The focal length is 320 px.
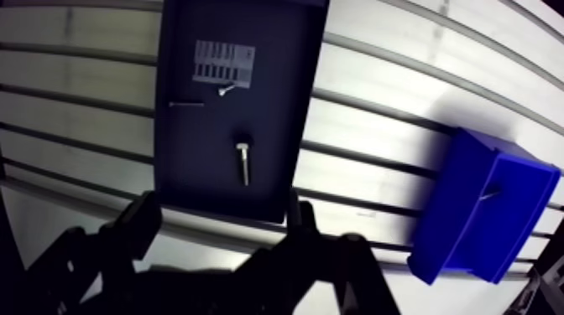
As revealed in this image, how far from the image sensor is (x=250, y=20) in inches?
9.57

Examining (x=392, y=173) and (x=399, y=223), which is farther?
(x=399, y=223)

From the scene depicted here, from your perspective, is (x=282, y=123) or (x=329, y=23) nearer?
(x=329, y=23)

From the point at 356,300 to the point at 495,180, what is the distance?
313 mm

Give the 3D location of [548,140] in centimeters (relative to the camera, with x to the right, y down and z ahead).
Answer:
(32.7, -3.2, 28.8)

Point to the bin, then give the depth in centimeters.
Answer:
(450,214), 27.6 centimeters

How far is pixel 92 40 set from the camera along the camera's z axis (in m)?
0.250

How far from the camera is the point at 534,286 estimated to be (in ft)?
1.266

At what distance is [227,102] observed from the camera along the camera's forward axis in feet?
0.897

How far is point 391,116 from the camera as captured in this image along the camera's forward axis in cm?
28.8

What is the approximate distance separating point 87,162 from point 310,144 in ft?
0.787

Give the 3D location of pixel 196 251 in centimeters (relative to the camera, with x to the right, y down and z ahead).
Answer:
(-9.1, 9.5, 34.2)

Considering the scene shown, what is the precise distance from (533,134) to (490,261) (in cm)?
15.7

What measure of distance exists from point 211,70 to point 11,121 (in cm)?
26.6

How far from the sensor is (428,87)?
269 mm

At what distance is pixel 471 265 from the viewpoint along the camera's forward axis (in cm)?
32.8

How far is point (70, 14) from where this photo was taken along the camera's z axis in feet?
0.778

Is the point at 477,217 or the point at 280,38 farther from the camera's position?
the point at 477,217
